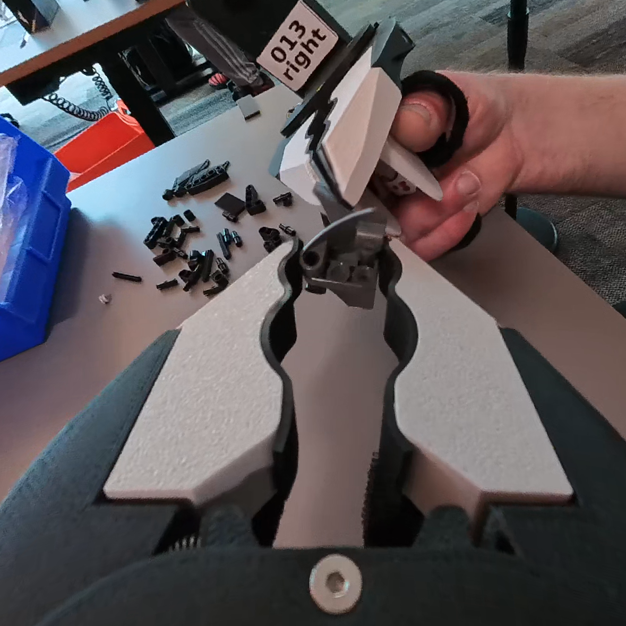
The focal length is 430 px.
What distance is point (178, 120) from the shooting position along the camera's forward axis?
7.234 ft

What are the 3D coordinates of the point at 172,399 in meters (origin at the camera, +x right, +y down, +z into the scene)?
(-0.025, 0.015, 0.080)

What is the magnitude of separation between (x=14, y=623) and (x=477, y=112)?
0.237 m

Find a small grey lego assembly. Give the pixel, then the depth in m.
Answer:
(346, 274), 0.131 m

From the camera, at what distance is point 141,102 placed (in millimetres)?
1409

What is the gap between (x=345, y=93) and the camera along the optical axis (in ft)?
0.525

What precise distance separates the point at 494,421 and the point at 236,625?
0.158ft

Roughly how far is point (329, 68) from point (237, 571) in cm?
24.6

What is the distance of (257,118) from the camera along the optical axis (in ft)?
1.455

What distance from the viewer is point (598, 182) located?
257mm

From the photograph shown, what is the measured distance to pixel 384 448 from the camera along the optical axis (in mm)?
78

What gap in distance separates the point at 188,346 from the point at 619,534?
7.9cm

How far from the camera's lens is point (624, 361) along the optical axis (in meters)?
0.200

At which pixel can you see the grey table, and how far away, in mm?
(564, 329), 218 mm

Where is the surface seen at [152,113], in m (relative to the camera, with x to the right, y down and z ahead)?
(-0.535, -0.684, 1.447)

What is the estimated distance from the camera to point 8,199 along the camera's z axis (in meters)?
0.370
